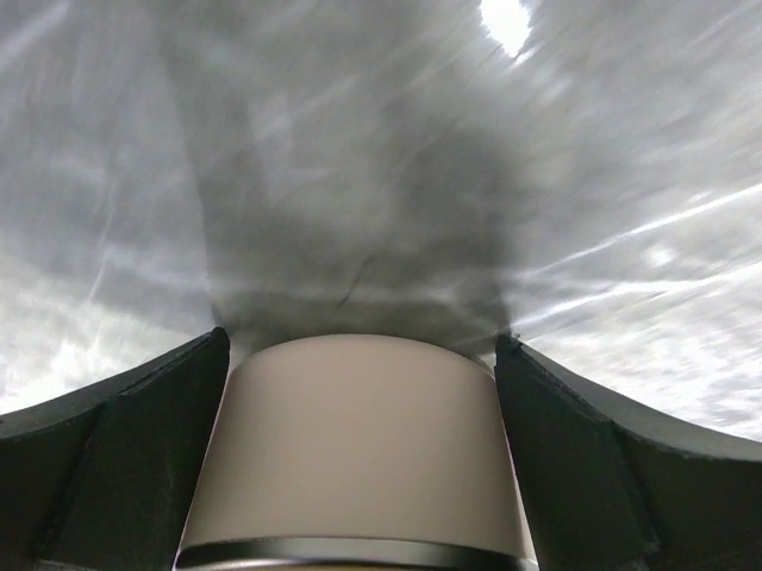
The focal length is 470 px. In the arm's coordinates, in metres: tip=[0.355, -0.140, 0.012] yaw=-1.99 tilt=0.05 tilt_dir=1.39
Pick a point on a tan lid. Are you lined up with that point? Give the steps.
Tan lid: at (358, 441)
Where the gripper would land: (361, 338)
Gap right in the image: about 0.004 m
Gap up in the image: about 0.021 m (measured parallel to the ground, though from here the point appears below the landing spot)
Image right, in the arm's axes = (cos(yaw), sin(yaw)) = (cos(-1.99), sin(-1.99)) = (-0.407, -0.913)
Image up, in the arm's axes = (-sin(yaw), cos(yaw)) = (0.913, -0.407)
Move = gap right * image right + gap up * image up = 0.004 * (-0.407, -0.913) + 0.021 * (0.913, -0.407) = (0.018, -0.012) m
Target = tip + move = (0.355, -0.140) + (0.018, -0.012) = (0.373, -0.152) m
Length of the move = sqrt(0.018^2 + (-0.012)^2) = 0.022 m
Lined up (within 0.02 m)? 0.022 >= 0.02, so no
